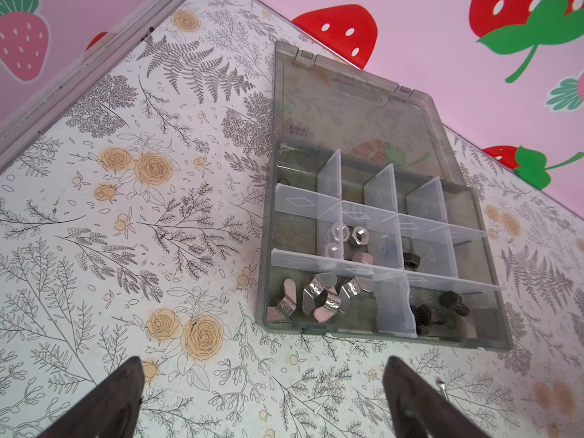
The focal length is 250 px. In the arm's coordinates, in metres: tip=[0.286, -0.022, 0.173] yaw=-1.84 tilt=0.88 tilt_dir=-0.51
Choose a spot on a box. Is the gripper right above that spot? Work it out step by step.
Box: pixel (261, 288)
Spot straight below the gripper: (220, 344)
Gap right in the image ≈ 0.033 m
Gap up in the image ≈ 0.047 m
Image right, in the arm's axes = (cos(yaw), sin(yaw)) = (cos(-1.84), sin(-1.84)) = (-0.266, -0.964)
Image up, in the arm's axes = (-sin(yaw), cos(yaw)) = (0.964, -0.266)
Move = gap right × image right + gap up × image up = 0.033 × (-0.266, -0.964) + 0.047 × (0.964, -0.266) = (0.037, -0.044) m
Target = tip + move = (0.286, -0.022) + (0.037, -0.044) = (0.323, -0.066) m
Distance to move = √(0.037² + (-0.044)²) = 0.057 m
Lined up (within 0.02 m)? 0.057 ≥ 0.02, so no
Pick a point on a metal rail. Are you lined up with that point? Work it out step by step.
Metal rail: pixel (50, 111)
Spot straight below the gripper: (220, 344)
Gap right in the image ≈ -0.201 m
Gap up in the image ≈ 0.226 m
Image right, in the arm's axes = (cos(yaw), sin(yaw)) = (cos(-1.84), sin(-1.84)) = (-0.266, -0.964)
Image up, in the arm's axes = (-sin(yaw), cos(yaw)) = (0.964, -0.266)
Move = gap right × image right + gap up × image up = -0.201 × (-0.266, -0.964) + 0.226 × (0.964, -0.266) = (0.271, 0.134) m
Target = tip + move = (0.286, -0.022) + (0.271, 0.134) = (0.557, 0.112) m
Distance to move = √(0.271² + 0.134²) = 0.302 m
Lined up (within 0.02 m)? 0.302 ≥ 0.02, so no
